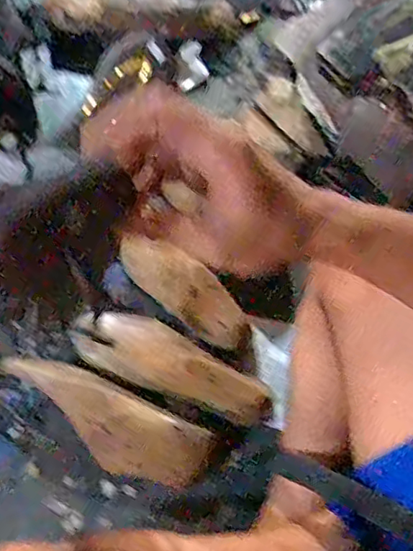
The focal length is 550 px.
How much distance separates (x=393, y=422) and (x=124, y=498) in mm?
295

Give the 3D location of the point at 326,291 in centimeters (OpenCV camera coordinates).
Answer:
(11.5, 2.2, 55.3)

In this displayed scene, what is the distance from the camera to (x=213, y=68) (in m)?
0.822

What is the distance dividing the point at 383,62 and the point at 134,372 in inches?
17.97

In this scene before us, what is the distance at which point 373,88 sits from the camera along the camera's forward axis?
698mm

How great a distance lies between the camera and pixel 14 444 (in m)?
0.604

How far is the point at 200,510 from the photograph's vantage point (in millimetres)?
550

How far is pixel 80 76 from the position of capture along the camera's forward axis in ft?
2.614

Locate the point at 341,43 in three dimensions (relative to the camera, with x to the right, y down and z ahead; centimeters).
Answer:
(15.1, -25.5, 70.2)

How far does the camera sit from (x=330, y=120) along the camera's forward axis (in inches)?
29.40

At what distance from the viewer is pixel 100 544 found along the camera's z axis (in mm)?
421

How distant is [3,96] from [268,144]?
1.149ft

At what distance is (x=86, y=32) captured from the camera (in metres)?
0.797

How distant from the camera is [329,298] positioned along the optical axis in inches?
21.79

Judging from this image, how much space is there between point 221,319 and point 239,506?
0.201 metres

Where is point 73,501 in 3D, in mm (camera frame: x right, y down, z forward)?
(-149, 254, 573)

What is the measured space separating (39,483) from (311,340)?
0.338 meters
